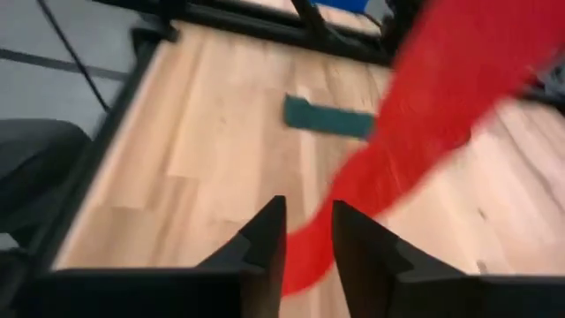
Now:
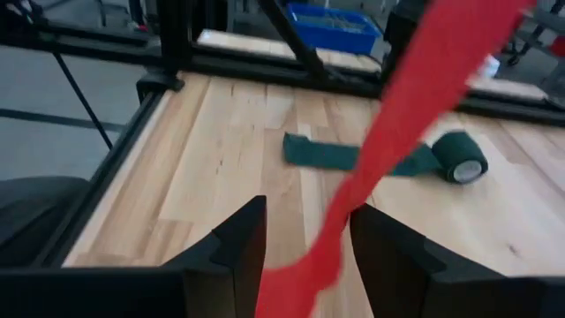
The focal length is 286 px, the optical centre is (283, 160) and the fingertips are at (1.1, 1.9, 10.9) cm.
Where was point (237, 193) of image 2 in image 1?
[240, 153]
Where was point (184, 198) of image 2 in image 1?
[188, 155]
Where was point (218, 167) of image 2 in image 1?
[220, 125]
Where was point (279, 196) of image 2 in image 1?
[280, 157]
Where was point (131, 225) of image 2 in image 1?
[140, 180]
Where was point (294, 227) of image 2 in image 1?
[295, 187]
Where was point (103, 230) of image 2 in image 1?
[114, 184]
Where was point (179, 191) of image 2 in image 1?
[184, 148]
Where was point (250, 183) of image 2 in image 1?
[251, 143]
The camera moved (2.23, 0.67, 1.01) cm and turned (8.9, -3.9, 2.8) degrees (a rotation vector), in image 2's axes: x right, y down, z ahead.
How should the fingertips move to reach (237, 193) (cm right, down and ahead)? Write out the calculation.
In image 1: (240, 153)
Lens distortion: small
Without the rotation = (240, 153) rotated by (-8.9, 3.9, -2.8) degrees = (260, 199)
Disparity in x = 260 - 237 = 23 px
Pixels from centre = 260 - 283 = -23 px
Depth = (focal length · move right - pixels from centre · move ahead) / disparity = (286 · 2.23 - (-23) · 1.01) / 23 = (637.78 - (-23.23)) / 23 = 661.01 / 23 = 28.7 cm
Right of the camera = (x - centre x) · depth / focal length = (237 - 283) · 28.7 / 286 = -4.6 cm
Down from the camera = (y - centre y) · depth / focal length = (193 - 160) · 28.7 / 286 = 3.3 cm
From the fingertips = (right, down, depth) - fingertips = (-4.6, 3.3, 28.7) - (1.1, 1.9, 10.9) = (-5.7, 1.4, 17.8) cm
Would closing now pinch that exact spot? no
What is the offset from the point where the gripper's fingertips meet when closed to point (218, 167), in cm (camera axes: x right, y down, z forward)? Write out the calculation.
In image 1: (220, 125)
Lens distortion: small
Without the rotation = (220, 125) rotated by (-8.9, 3.9, -2.8) degrees = (240, 172)
Disparity in x = 240 - 218 = 22 px
Pixels from centre = 240 - 283 = -43 px
Depth = (focal length · move right - pixels from centre · move ahead) / disparity = (286 · 2.23 - (-43) · 1.01) / 22 = (637.78 - (-43.43)) / 22 = 681.21 / 22 = 31.0 cm
Right of the camera = (x - centre x) · depth / focal length = (218 - 283) · 31.0 / 286 = -7.0 cm
Down from the camera = (y - centre y) · depth / focal length = (167 - 160) · 31.0 / 286 = 0.8 cm
From the fingertips = (right, down, depth) - fingertips = (-7.0, 0.8, 31.0) - (1.1, 1.9, 10.9) = (-8.1, -1.1, 20.1) cm
Would closing now pinch that exact spot? no
